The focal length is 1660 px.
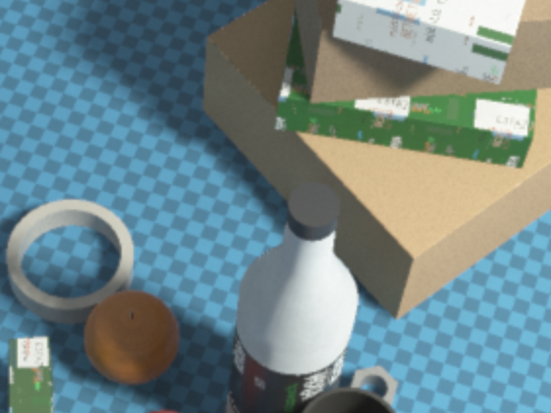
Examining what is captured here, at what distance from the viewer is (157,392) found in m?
1.215

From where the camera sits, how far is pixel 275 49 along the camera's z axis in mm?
1257

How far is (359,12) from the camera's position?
1.077m

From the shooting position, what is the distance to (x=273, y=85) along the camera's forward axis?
1240 millimetres

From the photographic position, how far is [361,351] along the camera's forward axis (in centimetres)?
124.3

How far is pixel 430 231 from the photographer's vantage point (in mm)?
1185

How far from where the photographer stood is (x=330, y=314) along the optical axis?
1.025 meters

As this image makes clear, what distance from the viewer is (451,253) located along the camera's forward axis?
122.6 cm

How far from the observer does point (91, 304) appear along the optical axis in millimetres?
1221
